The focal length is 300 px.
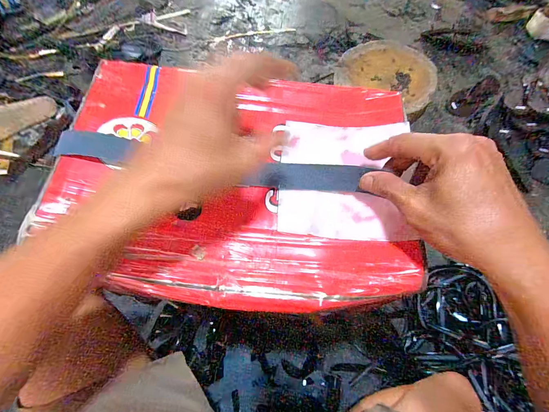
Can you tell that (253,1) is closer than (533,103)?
No

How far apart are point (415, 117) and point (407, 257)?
0.87m

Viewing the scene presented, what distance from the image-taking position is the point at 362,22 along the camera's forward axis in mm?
1245

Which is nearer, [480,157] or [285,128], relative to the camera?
[480,157]

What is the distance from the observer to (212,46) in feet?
3.71

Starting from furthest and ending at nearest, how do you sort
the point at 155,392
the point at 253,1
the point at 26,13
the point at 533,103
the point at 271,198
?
the point at 253,1 → the point at 26,13 → the point at 533,103 → the point at 155,392 → the point at 271,198

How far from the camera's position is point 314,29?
4.036 feet

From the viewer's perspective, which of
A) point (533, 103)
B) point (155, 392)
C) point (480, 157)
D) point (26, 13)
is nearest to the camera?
point (480, 157)

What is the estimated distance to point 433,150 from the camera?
219mm

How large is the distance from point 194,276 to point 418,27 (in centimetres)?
146.0

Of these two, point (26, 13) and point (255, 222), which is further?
point (26, 13)

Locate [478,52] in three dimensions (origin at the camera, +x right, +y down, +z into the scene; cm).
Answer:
(81.3, -61.4, 119.7)

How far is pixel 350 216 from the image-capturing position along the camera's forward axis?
11.70 inches

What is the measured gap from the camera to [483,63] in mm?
1157

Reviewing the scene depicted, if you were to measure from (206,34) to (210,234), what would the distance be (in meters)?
1.13

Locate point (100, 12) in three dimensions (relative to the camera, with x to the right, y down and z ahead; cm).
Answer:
(-66.3, -73.8, 114.3)

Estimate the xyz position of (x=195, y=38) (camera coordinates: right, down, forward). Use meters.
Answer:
(-0.297, -0.633, 1.134)

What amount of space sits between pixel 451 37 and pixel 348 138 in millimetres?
1220

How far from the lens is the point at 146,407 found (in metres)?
0.43

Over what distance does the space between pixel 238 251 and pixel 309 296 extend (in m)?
0.08

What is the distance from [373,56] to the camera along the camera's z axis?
41.64 inches

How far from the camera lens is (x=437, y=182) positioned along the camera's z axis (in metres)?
0.21

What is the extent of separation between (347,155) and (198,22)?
1.16 metres
